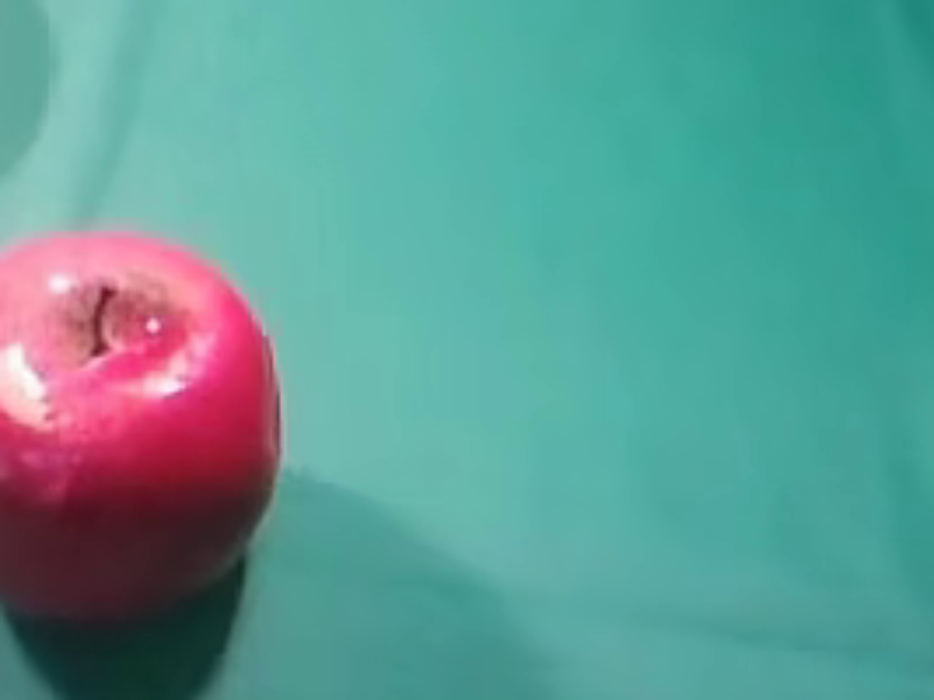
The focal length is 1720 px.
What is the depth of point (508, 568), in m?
0.40
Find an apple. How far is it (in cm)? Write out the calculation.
Location: (92, 376)
Opposite edges: (92, 232), (92, 621)
Size in the image = 621 - 232 = 389 px
True size ~ 7.9 cm
Depth = focal length * true size / size in the image = 1720 * 7.9 / 389 = 34.9 cm
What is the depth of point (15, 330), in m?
0.34
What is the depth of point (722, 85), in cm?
53.3
